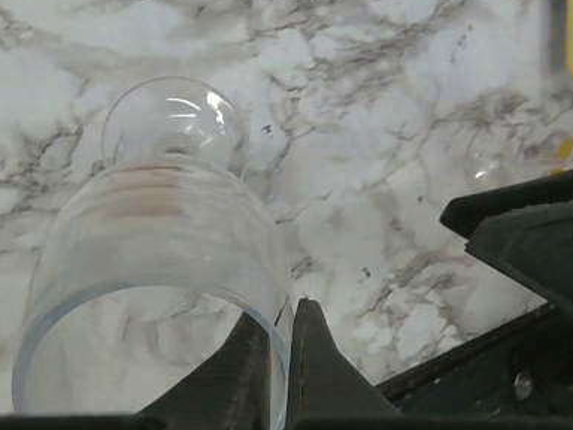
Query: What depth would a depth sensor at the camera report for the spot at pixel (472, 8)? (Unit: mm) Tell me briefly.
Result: The range from the camera to the spot at pixel (472, 8) is 500 mm.
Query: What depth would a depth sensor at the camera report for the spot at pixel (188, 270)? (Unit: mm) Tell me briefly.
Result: The range from the camera to the spot at pixel (188, 270) is 135 mm.
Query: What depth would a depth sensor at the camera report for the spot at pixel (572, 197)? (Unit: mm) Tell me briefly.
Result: The range from the camera to the spot at pixel (572, 197) is 256 mm.
